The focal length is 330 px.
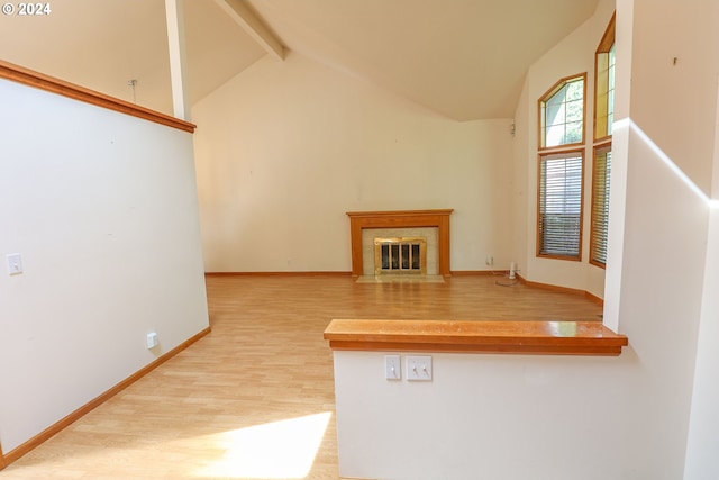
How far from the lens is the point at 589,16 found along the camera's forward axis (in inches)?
146

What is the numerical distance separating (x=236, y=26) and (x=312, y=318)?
4.20 m

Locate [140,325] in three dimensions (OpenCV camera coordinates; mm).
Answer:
(-1711, 669, 2605)

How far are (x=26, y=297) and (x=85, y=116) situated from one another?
1175mm

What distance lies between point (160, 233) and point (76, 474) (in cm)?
173

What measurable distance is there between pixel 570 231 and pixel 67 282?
198 inches

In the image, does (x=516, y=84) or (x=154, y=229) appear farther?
(x=516, y=84)

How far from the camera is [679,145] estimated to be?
116 cm

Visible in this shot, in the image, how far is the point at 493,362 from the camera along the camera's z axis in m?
1.31

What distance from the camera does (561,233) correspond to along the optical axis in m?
4.37

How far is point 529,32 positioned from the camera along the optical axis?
3.55m

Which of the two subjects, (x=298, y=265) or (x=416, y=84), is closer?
(x=416, y=84)

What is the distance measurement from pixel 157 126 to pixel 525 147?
14.6 feet

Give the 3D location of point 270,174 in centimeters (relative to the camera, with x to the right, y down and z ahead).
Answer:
(-160, -117, 596)

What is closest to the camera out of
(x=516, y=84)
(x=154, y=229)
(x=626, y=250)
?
(x=626, y=250)

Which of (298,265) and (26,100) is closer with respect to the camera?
(26,100)

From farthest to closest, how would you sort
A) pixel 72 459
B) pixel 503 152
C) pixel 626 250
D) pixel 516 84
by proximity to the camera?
pixel 503 152 > pixel 516 84 > pixel 72 459 > pixel 626 250

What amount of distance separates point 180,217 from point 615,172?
3.19m

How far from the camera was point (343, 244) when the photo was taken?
5.91m

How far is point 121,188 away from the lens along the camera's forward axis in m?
2.45

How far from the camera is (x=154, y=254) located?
9.07 feet

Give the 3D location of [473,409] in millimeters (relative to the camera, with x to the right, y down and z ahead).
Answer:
(465, 692, 1357)

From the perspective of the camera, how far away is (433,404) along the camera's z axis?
137 cm
